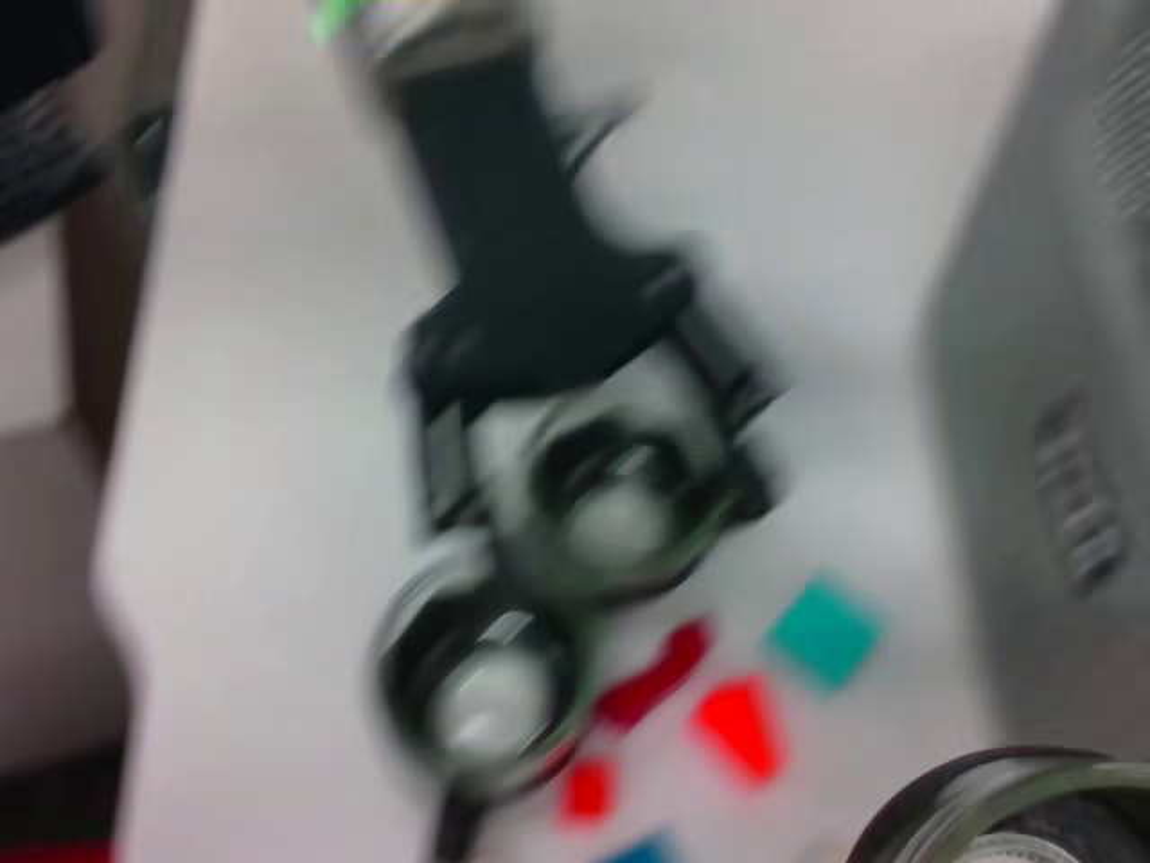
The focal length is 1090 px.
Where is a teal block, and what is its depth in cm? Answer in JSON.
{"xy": [829, 633], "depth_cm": 41.3}
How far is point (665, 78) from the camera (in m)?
0.563
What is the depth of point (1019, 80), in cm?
56.1
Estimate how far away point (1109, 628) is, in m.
0.322
